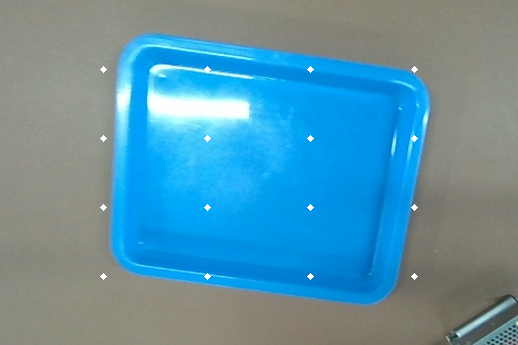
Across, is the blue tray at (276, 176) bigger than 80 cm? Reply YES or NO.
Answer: NO
